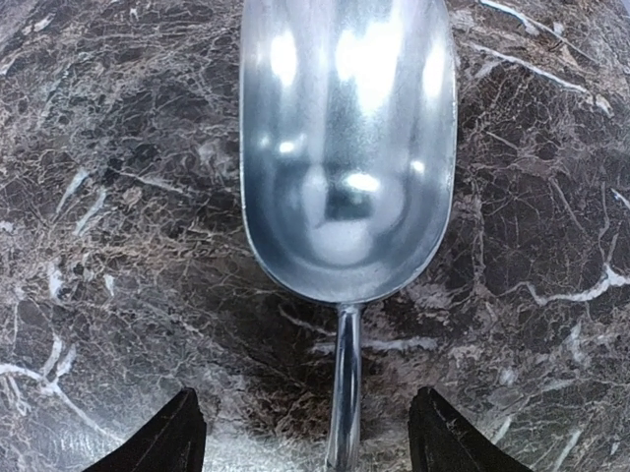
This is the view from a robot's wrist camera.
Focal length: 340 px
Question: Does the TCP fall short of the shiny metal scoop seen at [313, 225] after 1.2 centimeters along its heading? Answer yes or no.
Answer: Yes.

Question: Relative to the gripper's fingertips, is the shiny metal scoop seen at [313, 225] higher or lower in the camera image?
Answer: Higher.

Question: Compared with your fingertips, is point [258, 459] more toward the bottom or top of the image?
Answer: Bottom.

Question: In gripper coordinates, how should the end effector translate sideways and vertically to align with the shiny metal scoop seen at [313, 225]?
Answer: 0.2 centimeters right; 4.7 centimeters up.

